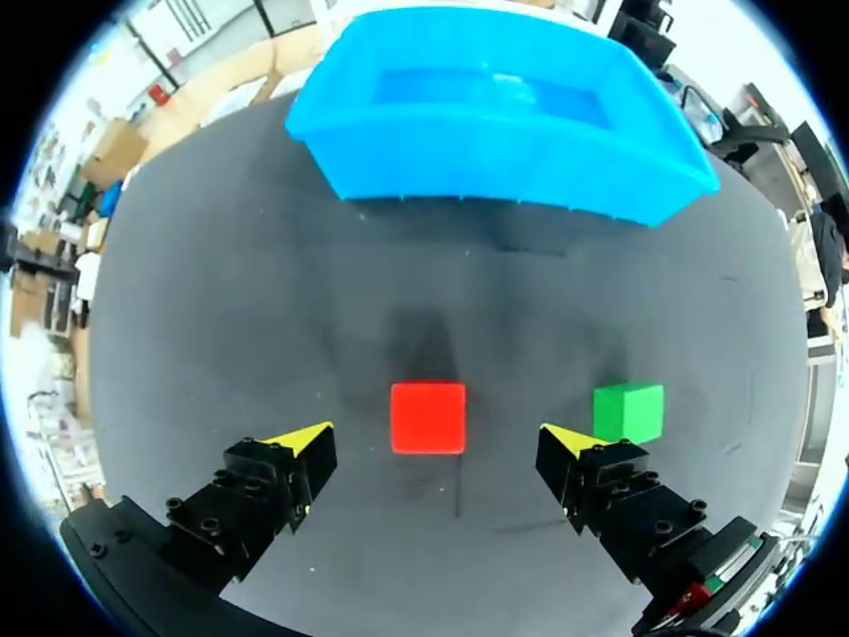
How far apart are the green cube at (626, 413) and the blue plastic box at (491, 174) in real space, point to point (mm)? 137 mm.
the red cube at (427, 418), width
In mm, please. 30 mm.
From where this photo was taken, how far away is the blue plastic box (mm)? 127 mm.
